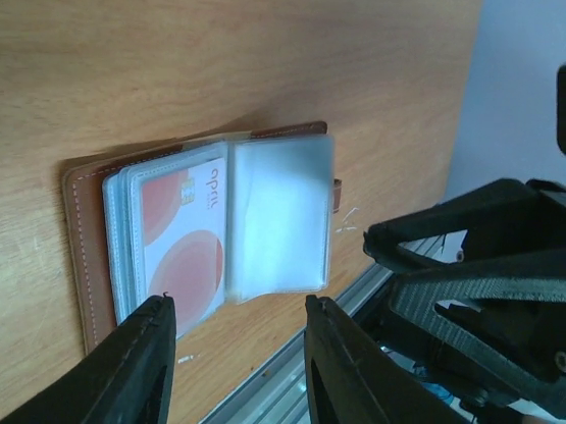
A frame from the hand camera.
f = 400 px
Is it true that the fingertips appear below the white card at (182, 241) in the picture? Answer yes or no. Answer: yes
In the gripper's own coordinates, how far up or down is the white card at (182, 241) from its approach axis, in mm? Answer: 34 millimetres down
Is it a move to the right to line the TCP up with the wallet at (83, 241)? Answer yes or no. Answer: no
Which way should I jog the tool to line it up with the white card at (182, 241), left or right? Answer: left
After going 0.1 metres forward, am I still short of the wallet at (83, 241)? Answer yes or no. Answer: no
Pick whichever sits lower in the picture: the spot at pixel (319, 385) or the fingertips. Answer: the spot at pixel (319, 385)
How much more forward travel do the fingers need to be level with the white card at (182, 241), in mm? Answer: about 80 millimetres
